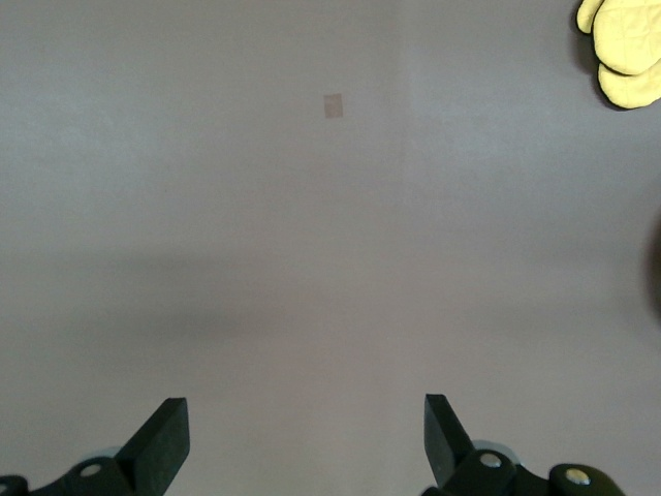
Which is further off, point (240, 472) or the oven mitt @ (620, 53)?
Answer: Point (240, 472).
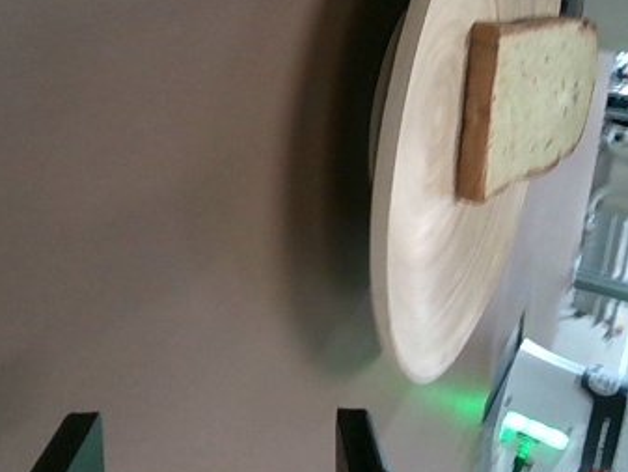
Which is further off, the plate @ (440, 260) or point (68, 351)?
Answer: The plate @ (440, 260).
